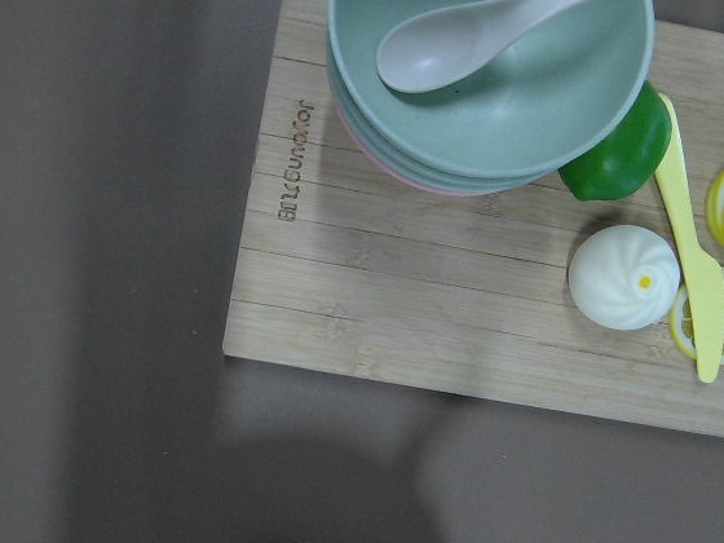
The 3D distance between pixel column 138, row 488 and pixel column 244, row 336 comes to 0.12 m.
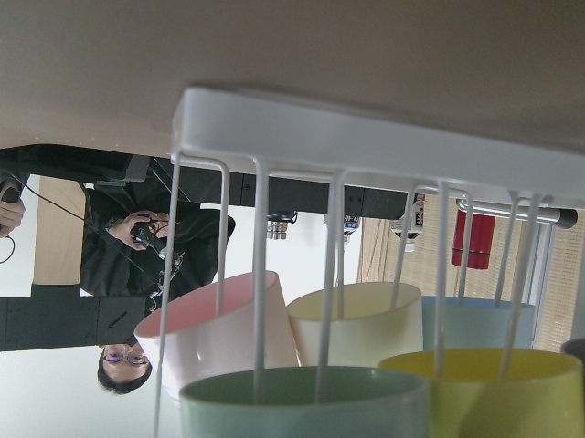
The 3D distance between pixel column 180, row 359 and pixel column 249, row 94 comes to 0.13 m.
